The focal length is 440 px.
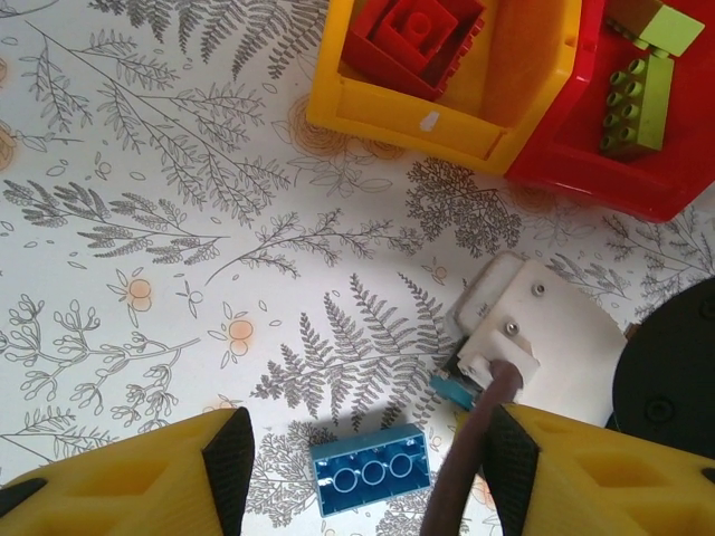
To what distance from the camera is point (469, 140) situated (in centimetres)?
24.1

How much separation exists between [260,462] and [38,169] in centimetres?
19.8

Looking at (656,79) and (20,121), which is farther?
(656,79)

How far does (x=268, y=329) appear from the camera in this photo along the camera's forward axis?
0.817 feet

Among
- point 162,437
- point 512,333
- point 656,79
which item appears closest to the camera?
point 162,437

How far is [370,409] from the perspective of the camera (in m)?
0.261

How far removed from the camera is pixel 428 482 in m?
0.242

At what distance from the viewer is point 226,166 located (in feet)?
0.813

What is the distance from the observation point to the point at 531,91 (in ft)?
0.742

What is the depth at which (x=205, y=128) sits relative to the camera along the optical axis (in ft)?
0.807

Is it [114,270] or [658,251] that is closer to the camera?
[114,270]

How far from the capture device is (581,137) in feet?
0.980

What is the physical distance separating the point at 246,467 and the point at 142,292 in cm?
17.5

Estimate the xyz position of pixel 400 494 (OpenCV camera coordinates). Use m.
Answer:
(0.022, 0.125, 0.239)

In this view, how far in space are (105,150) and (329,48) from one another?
13.3 cm

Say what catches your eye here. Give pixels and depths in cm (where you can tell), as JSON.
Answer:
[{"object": "dark cable", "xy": [480, 447]}, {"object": "orange-yellow container", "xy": [402, 117], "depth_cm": 23.2}, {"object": "loose blue brick", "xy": [371, 471], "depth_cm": 24.0}]

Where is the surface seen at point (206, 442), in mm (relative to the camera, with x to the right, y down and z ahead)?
(-26, 30, 74)

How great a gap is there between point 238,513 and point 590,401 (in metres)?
0.147
